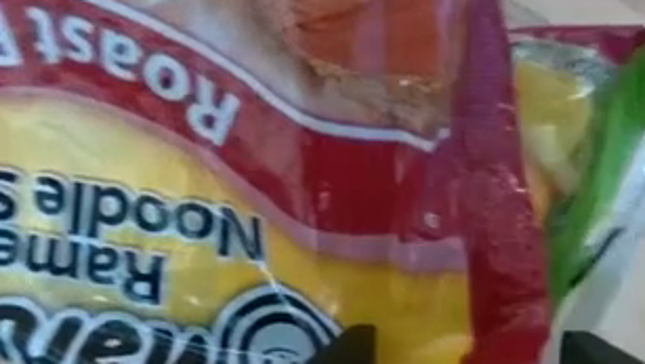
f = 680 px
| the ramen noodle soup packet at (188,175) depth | 4.5 in. |
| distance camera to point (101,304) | 4.5 in. |
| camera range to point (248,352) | 4.3 in. |
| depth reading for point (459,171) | 4.1 in. |
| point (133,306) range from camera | 4.5 in. |
